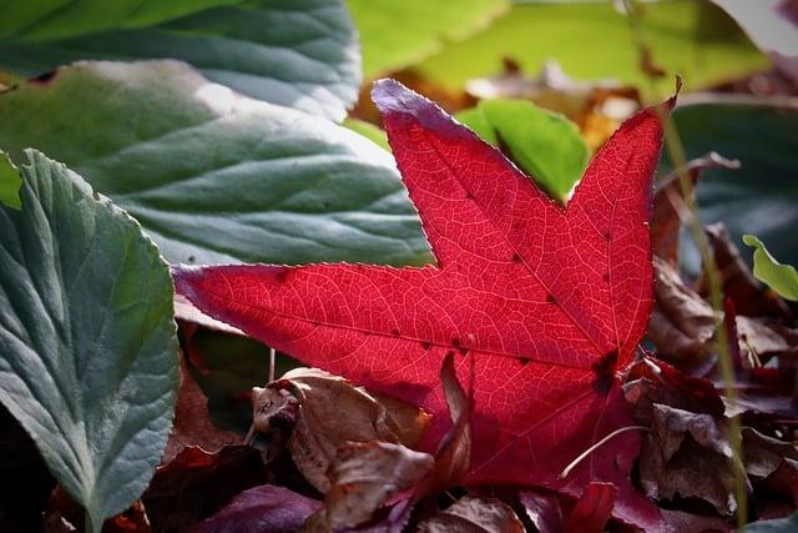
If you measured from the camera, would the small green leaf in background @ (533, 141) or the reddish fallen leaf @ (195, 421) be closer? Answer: the reddish fallen leaf
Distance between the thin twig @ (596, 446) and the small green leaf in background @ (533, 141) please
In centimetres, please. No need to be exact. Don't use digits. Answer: thirteen centimetres
